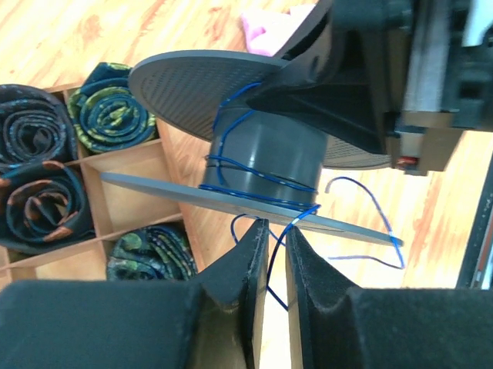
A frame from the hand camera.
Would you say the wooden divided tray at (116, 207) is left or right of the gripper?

Left.

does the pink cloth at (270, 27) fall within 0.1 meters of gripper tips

No.

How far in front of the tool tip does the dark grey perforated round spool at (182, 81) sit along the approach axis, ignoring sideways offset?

~0.076 meters.

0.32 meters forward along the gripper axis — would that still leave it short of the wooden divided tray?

No.

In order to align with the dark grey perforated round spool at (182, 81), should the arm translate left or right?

Left.

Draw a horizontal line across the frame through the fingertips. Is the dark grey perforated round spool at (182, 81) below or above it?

Above.

